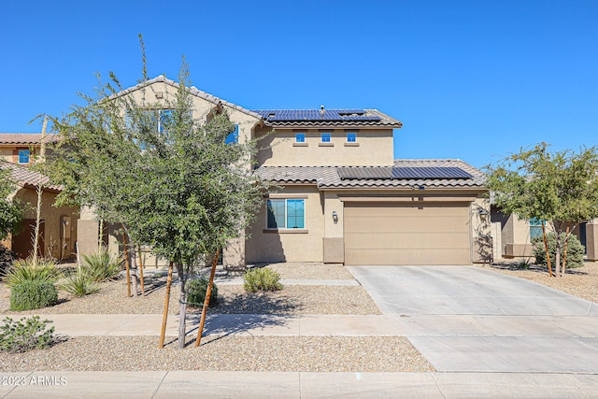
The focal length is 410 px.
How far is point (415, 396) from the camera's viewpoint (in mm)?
5094

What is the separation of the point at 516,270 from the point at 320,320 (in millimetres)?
9914

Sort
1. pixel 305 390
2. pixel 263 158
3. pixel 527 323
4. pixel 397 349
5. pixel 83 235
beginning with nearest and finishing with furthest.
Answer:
pixel 305 390
pixel 397 349
pixel 527 323
pixel 83 235
pixel 263 158

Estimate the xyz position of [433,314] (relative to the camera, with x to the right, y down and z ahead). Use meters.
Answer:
(2.96, 2.54, 9.17)

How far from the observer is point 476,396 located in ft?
16.7

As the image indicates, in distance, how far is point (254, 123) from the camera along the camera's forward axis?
17328 mm

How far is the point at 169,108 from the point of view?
22.2 ft

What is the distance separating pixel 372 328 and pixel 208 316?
11.4ft

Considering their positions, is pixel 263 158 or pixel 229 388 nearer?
pixel 229 388

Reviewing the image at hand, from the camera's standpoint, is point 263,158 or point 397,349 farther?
point 263,158

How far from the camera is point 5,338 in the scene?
22.4 ft

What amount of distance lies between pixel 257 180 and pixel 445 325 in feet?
15.3

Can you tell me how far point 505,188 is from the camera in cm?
1418

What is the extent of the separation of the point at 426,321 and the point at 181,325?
16.1ft

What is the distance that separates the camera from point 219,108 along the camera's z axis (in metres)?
16.6

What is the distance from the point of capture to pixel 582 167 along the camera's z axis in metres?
13.2

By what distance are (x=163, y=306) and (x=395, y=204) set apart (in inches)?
401

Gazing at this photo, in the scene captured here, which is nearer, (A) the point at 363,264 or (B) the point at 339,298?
(B) the point at 339,298

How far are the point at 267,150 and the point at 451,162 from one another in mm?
9631

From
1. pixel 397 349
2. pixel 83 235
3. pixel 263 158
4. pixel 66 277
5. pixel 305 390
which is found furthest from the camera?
pixel 263 158

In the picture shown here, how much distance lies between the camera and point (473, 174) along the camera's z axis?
62.3 ft

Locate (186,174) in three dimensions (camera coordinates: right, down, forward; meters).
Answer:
(-1.58, -0.36, 5.84)

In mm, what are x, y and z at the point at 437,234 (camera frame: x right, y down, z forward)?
(5555, 1384, 16609)
